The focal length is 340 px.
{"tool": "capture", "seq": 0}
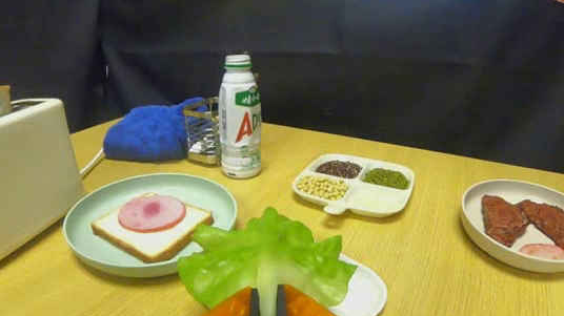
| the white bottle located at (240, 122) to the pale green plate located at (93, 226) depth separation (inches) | 5.2 |
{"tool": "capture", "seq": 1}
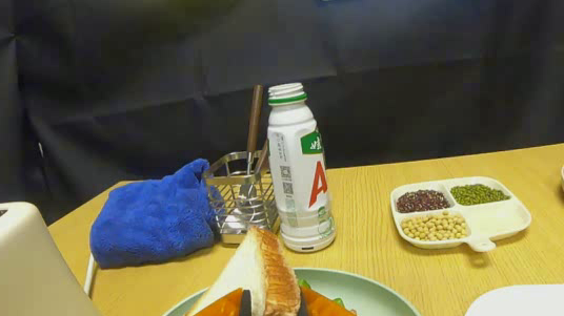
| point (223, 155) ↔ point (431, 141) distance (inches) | 17.9 |
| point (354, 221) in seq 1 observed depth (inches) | 16.8 |
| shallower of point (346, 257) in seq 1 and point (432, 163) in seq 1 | point (346, 257) in seq 1 |
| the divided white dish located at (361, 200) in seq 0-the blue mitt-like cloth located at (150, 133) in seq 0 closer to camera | divided white dish |
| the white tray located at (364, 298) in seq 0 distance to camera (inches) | 10.8 |
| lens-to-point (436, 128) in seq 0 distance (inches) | 28.4 |
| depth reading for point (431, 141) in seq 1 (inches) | 27.0 |
